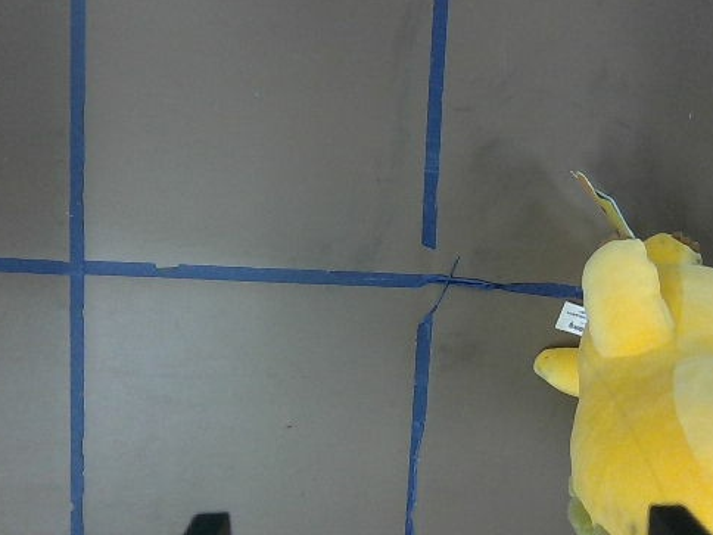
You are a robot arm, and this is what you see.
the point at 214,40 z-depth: 46.4 centimeters
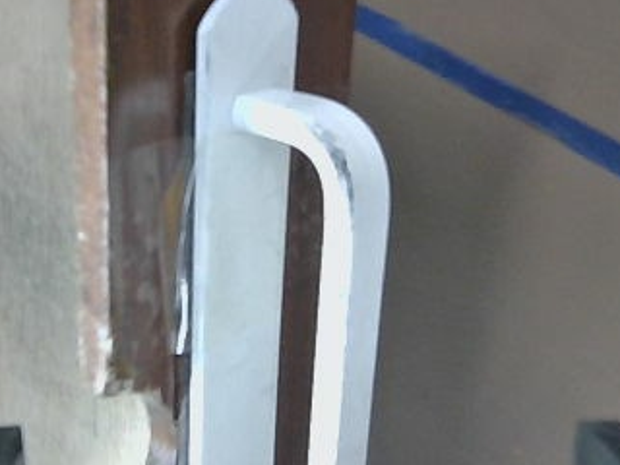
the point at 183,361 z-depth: 18.6 centimeters
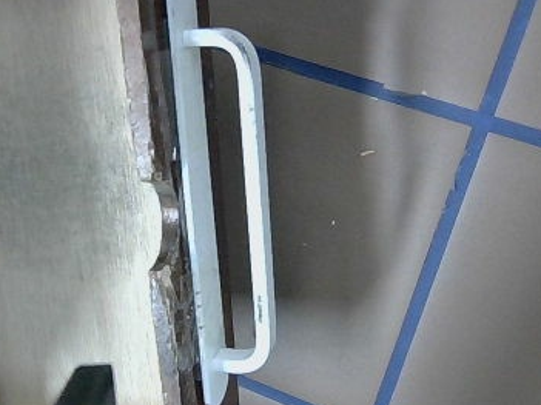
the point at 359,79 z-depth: 44.5 centimeters
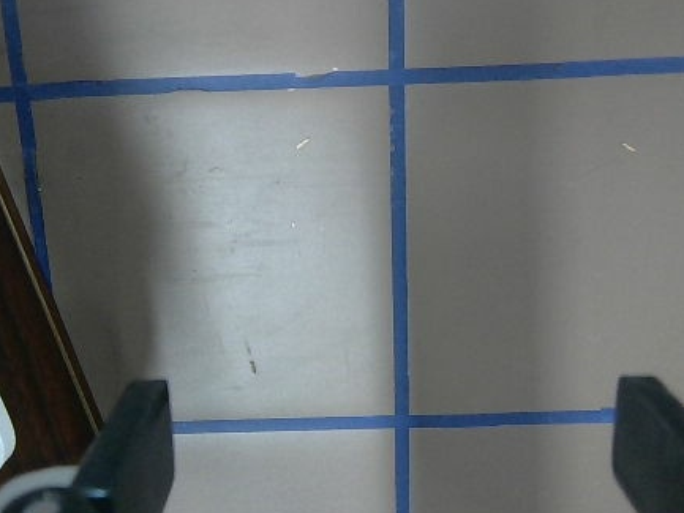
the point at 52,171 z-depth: 47.4 centimeters
